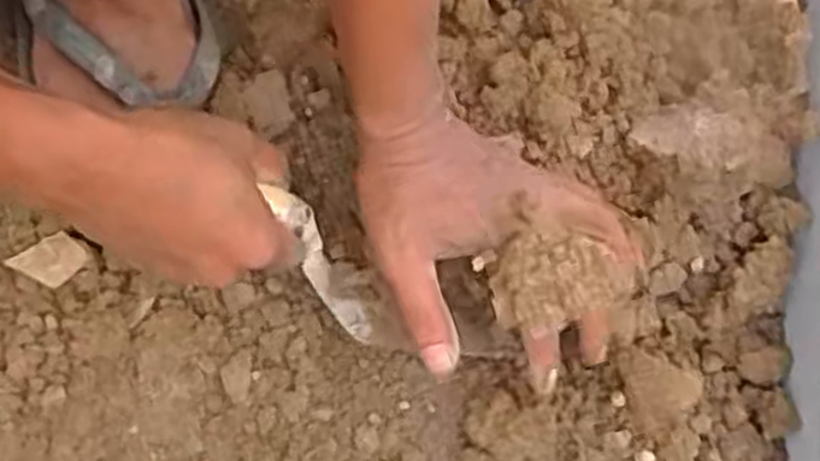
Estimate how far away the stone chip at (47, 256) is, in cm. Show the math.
Opposite edges: (3, 262), (91, 255)
Real span ≈ 4.9 cm
Apparent span = sqrt((91 - 3)^2 + (262 - 255)^2) = 88 px
Focal length ≈ 960 px
Depth = focal length * real span / apparent span = 960 * 4.9 / 88 = 53.5 cm
